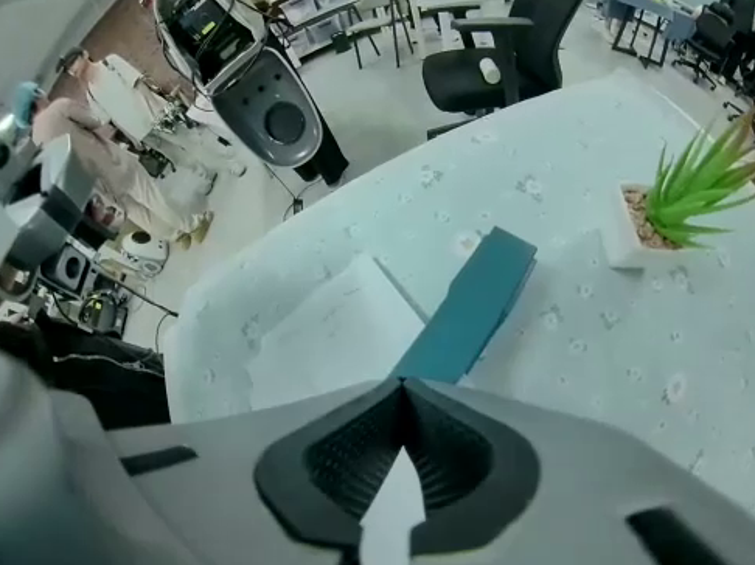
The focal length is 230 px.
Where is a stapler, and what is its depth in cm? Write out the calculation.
Location: (469, 300)
Edges: (444, 298), (494, 331)
Size in pixels = sqrt((494 - 444)**2 + (331 - 298)**2) = 60 px
Physical size ~ 3.0 cm
Distance from the camera = focal length * physical size / size in pixels = 230 * 3.0 / 60 = 11.5 cm
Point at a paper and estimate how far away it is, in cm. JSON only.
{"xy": [325, 329], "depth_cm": 17.7}
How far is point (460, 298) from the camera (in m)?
0.116
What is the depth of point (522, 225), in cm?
17.2
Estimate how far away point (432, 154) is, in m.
0.224
